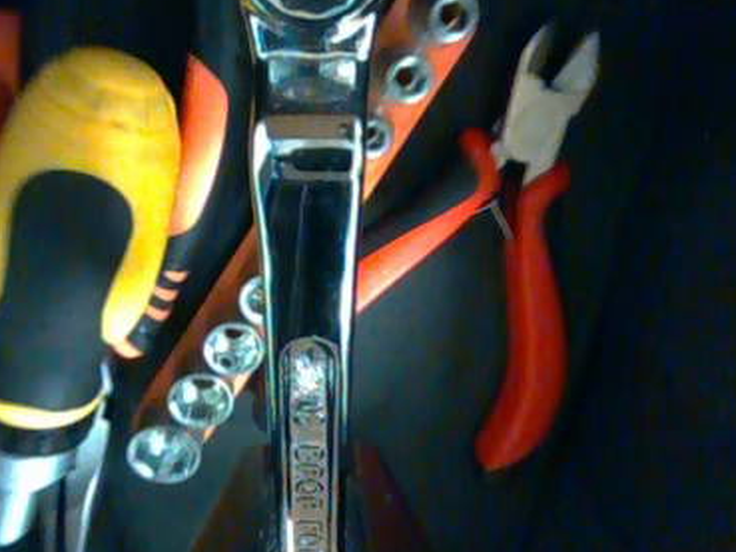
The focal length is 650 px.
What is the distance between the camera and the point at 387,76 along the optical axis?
4.45 inches

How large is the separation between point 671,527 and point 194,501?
11.1cm

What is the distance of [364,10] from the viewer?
70 mm

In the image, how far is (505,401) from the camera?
0.521ft

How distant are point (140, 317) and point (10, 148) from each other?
40 mm

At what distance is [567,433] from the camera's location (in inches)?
6.55

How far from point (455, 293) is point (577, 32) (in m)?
0.061

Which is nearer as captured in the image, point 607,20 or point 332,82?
point 332,82

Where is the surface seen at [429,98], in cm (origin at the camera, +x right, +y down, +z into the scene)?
(1.1, -3.2, 11.8)

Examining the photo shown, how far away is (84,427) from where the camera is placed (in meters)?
0.124

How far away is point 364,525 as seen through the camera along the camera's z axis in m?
0.068

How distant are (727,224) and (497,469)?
81 millimetres

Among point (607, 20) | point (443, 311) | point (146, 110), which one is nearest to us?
point (146, 110)

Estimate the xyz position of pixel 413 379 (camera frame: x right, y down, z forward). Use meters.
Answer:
(0.011, 0.025, 0.162)

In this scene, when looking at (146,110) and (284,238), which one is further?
(146,110)

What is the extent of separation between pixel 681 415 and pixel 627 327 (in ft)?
0.080

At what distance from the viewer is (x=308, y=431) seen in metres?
0.083

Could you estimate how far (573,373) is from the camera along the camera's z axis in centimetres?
15.9

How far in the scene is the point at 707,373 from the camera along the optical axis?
12.0 cm

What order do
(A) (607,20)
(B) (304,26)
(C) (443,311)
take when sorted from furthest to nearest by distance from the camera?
(C) (443,311) → (A) (607,20) → (B) (304,26)

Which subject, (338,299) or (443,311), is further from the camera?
(443,311)

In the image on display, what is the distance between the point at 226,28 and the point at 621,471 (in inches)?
4.74

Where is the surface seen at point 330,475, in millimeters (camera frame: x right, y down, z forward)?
(-5, 26, 84)
